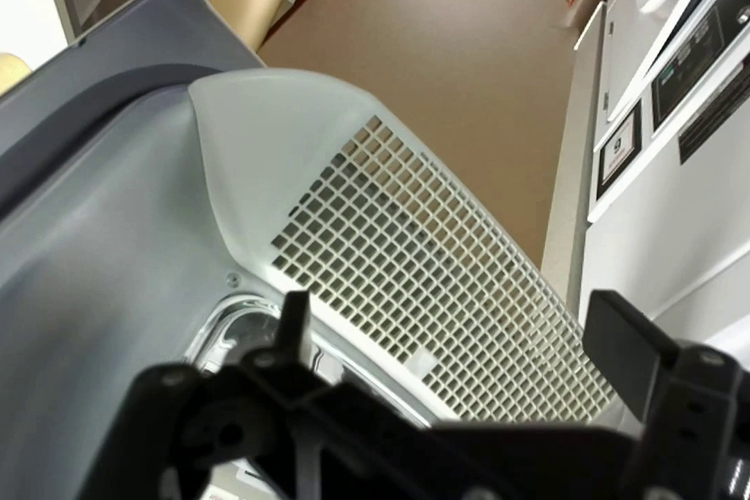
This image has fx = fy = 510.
How wide is the grille at (404, 255), so I know how far to open the claw?
=> About 11cm.
Does the white label at (620, 146) or the grille at (404, 255) sit farther from the camera?
=> the white label
